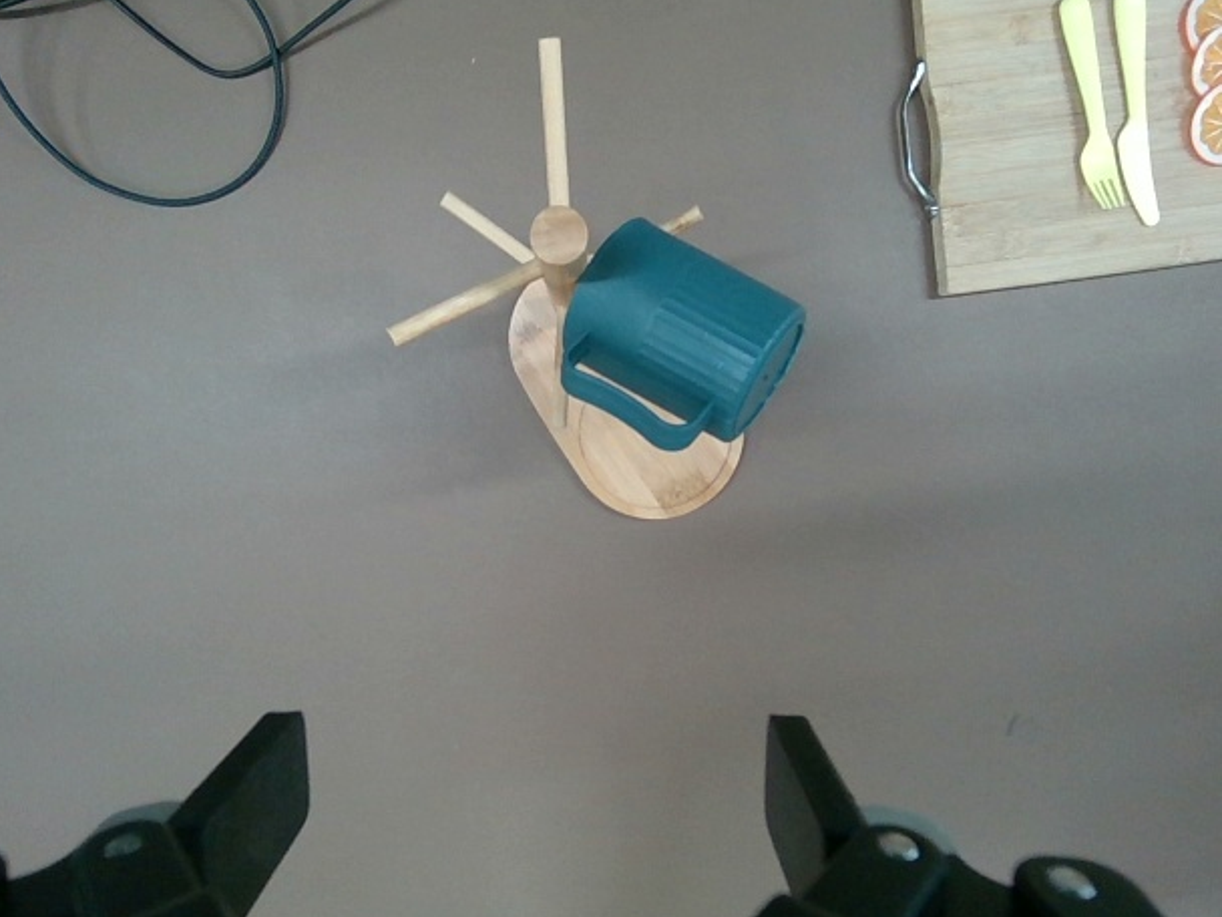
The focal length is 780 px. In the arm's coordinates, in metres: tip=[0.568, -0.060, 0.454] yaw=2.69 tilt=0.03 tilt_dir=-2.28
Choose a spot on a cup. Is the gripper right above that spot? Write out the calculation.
Cup: at (690, 340)
Going straight down, the gripper lands at: (568, 512)
Offset right in the picture ≈ 0.061 m
Offset up in the picture ≈ 0.108 m
Picture right, in the arm's axes = (cos(yaw), sin(yaw)) = (cos(2.69), sin(2.69)) = (-0.900, 0.436)
Picture up, in the arm's axes = (-sin(yaw), cos(yaw)) = (-0.436, -0.900)
Move = offset right × picture right + offset up × picture up = 0.061 × (-0.900, 0.436) + 0.108 × (-0.436, -0.900) = (-0.102, -0.071) m
New position = tip + move = (0.568, -0.060) + (-0.102, -0.071) = (0.466, -0.131) m
Length of the move = √((-0.102)² + (-0.071)²) = 0.124 m
Lined up (within 0.02 m)? 0.124 ≥ 0.02, so no
